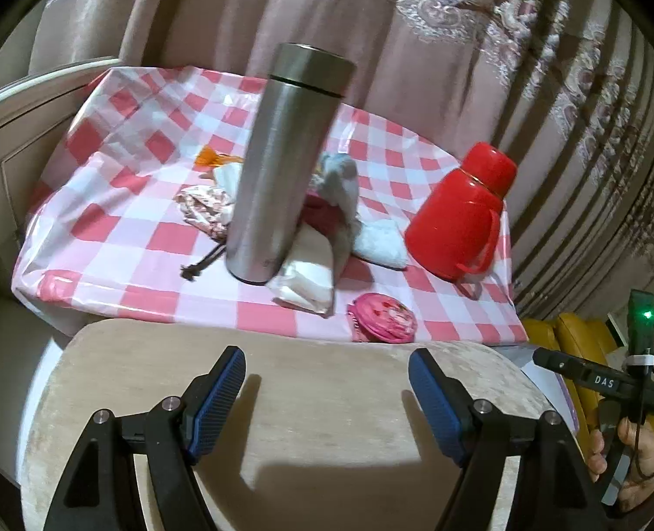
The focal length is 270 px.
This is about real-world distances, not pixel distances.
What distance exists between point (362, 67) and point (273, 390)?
2.522 feet

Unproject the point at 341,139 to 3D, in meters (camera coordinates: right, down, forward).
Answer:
(0.037, -0.335, 0.655)

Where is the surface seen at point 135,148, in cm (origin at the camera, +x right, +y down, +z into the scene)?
(-31.1, -19.6, 32.3)

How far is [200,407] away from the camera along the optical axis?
2.72 inches

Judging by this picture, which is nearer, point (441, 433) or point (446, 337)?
point (441, 433)

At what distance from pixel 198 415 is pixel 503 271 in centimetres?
61.1

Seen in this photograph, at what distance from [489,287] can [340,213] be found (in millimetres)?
378

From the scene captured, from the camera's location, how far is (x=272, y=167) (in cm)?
19.3

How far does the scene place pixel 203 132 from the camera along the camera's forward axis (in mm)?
492

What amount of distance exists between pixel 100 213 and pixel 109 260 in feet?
0.299

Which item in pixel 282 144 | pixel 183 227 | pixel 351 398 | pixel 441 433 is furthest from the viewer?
pixel 183 227

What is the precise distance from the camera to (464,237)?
0.372 metres

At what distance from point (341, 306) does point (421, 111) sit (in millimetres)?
675

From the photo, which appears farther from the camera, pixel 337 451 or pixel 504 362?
pixel 504 362

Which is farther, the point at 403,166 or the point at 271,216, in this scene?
the point at 403,166

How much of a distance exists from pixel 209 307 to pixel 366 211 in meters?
0.369

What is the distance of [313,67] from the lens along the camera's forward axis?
14.3cm

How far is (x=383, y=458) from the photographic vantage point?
100mm

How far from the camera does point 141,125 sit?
0.326 metres

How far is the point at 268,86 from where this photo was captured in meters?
0.161

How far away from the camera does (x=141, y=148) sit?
1.097 feet

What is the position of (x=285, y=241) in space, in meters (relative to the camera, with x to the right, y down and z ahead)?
(-0.039, -0.023, 0.251)

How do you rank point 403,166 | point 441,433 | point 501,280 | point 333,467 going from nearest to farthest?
point 441,433 < point 333,467 < point 501,280 < point 403,166
